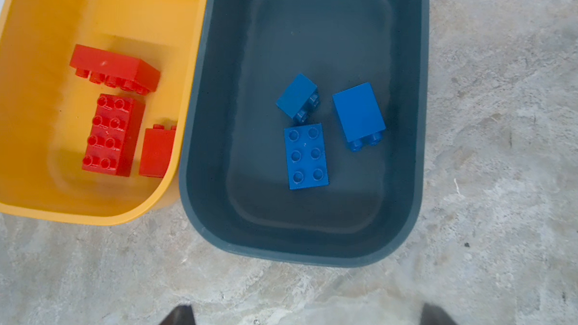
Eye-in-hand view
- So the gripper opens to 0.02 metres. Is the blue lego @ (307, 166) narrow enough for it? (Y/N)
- N.
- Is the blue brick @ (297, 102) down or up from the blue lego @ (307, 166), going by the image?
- Up.
